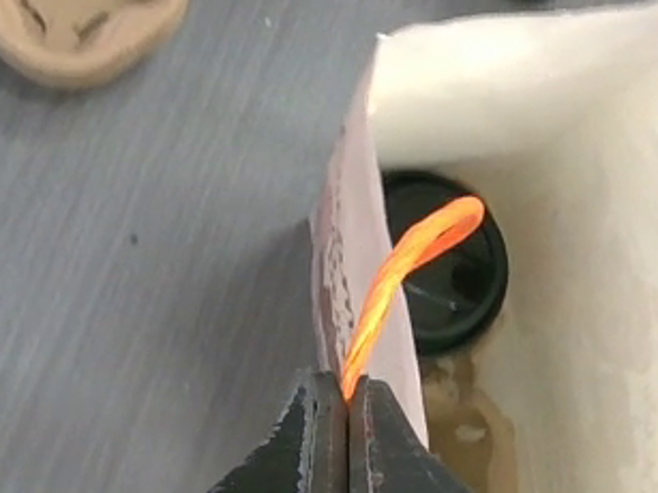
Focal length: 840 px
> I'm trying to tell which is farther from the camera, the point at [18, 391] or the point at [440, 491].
the point at [18, 391]
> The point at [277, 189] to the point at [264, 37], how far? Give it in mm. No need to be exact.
93 mm
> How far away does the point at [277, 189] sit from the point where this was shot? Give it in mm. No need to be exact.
495 mm
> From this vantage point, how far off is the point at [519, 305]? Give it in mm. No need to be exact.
410 mm
